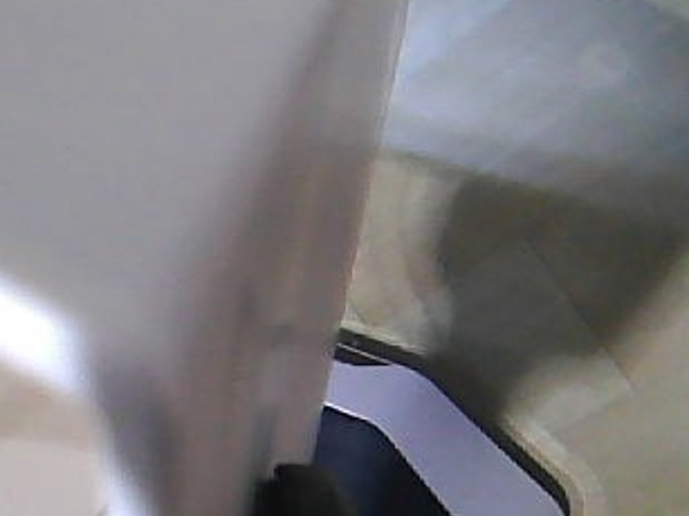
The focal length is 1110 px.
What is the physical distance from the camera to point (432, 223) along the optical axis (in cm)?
82.5

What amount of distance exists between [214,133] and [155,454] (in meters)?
0.029

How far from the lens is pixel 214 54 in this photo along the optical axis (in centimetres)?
10.4

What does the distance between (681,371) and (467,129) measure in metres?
0.218

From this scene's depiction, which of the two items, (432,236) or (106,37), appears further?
(432,236)

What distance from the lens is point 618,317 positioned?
2.598 ft

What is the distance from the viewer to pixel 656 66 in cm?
73.4

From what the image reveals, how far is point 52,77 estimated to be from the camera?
8.8 cm

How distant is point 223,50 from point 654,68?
0.669m

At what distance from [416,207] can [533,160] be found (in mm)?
93

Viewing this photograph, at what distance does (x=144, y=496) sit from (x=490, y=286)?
73.0 cm

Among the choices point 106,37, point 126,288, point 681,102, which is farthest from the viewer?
point 681,102

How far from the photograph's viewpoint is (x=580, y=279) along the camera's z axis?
79.4cm

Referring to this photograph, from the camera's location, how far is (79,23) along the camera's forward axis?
99 mm

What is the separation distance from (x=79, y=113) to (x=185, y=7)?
0.027 meters

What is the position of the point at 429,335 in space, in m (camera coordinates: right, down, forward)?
(0.064, 0.059, 0.853)

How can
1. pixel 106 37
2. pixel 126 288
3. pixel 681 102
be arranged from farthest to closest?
pixel 681 102 > pixel 106 37 > pixel 126 288

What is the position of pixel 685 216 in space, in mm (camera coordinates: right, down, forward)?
(219, -27, 755)

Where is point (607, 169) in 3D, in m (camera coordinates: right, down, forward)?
(0.172, -0.058, 0.764)

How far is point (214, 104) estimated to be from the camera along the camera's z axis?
0.096 m

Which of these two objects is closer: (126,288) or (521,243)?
(126,288)

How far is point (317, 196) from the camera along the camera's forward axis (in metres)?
0.172

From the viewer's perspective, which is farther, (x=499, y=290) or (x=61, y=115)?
(x=499, y=290)
